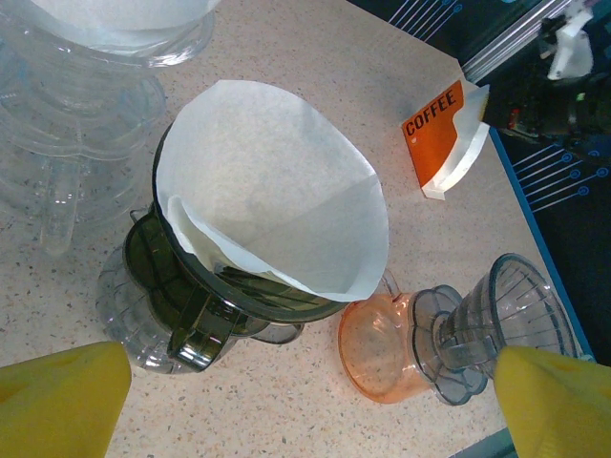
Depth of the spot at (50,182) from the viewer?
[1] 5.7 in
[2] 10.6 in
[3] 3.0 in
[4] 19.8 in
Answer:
2
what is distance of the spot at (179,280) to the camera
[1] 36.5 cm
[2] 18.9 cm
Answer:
2
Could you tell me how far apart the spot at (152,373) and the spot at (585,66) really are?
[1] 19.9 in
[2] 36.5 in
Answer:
1
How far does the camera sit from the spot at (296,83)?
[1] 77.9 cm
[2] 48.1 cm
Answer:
2
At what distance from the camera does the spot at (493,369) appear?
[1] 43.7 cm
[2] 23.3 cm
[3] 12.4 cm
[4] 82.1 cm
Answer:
2
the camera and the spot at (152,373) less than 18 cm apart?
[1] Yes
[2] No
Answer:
2
